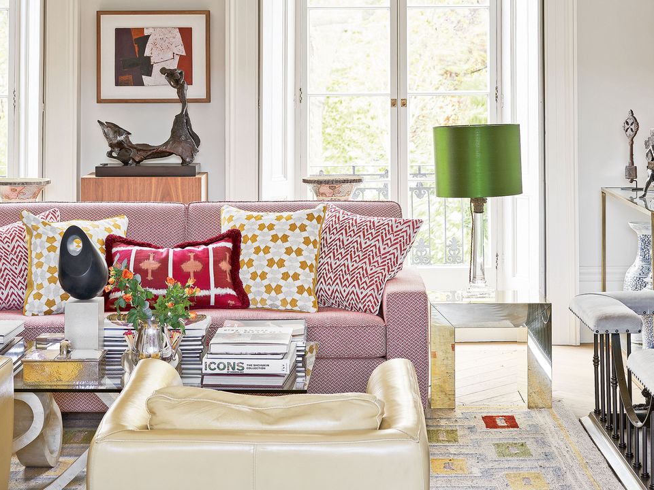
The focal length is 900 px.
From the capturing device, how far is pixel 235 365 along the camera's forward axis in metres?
2.72

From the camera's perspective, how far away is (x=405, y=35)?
18.8 feet

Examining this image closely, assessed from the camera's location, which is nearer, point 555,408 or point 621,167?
point 555,408

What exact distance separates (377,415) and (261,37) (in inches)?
158

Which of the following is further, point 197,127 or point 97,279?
point 197,127

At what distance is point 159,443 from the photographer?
1.65 m

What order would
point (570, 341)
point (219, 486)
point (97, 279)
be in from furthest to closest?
1. point (570, 341)
2. point (97, 279)
3. point (219, 486)

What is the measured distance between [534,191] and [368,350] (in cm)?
219

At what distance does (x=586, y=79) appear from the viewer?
5226mm

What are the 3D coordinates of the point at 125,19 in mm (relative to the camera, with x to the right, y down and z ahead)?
(-1217, -1367, 5497)

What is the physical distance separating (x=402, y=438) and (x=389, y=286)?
2151mm

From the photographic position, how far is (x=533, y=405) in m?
3.91

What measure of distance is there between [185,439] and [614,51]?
14.2ft

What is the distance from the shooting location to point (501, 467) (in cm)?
319

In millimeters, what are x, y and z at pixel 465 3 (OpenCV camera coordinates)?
(891, -1558, 5749)

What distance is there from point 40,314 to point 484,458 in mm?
1893

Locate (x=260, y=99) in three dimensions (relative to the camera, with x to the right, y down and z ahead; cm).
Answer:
(-40, -87, 540)

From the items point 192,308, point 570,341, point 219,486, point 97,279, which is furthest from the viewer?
point 570,341

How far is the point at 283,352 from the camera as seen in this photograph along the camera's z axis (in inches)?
107

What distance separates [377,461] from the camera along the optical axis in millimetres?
1609

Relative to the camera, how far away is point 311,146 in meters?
5.88

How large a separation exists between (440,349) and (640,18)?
2.57m

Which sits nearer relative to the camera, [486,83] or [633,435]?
[633,435]
